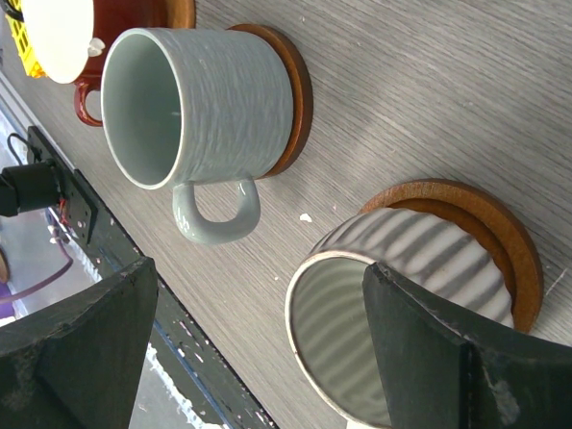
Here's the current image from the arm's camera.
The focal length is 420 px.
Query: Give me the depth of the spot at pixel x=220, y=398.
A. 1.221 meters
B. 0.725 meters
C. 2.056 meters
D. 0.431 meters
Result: D.
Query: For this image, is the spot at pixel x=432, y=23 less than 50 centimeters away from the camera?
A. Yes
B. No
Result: A.
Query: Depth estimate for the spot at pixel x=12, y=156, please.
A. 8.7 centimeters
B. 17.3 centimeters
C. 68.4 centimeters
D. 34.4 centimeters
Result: C.
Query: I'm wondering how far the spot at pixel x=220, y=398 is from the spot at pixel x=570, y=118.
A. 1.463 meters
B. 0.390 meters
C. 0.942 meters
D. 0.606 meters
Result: B.
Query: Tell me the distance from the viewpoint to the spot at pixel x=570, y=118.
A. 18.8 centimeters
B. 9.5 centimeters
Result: A.
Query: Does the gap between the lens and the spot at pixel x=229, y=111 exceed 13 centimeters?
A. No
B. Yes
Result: B.
